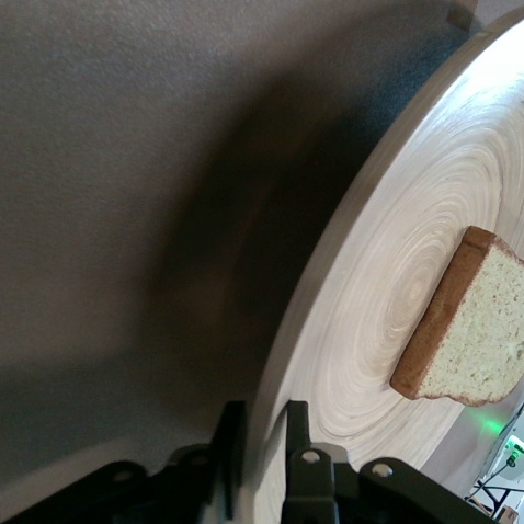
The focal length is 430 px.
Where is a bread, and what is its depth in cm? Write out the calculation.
Location: (482, 326)
Edges: (446, 397), (518, 258)
Apparent span = sqrt((518 - 446)**2 + (397 - 258)**2) = 157 px
Real span ~ 10.4 cm
Depth = focal length * real span / apparent span = 430 * 10.4 / 157 = 28.5 cm
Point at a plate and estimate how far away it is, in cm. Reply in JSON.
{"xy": [434, 250], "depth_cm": 23.3}
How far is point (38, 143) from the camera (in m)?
0.091
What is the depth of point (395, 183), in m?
0.165
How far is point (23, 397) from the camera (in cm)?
11.5
